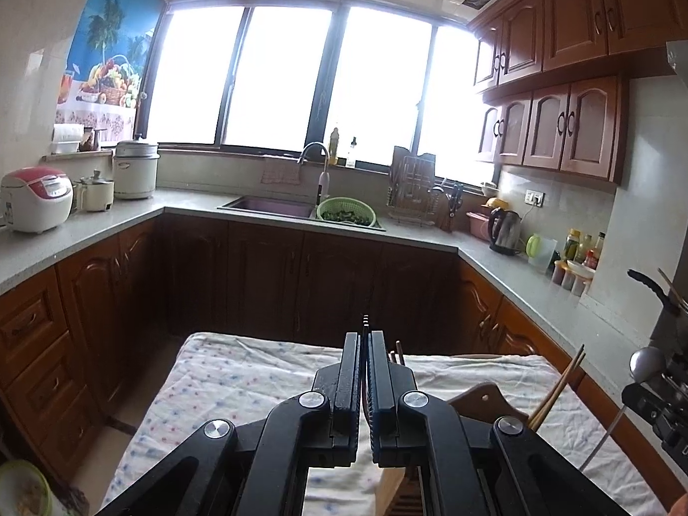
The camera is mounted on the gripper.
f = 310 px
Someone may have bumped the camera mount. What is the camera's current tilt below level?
Roughly 19 degrees
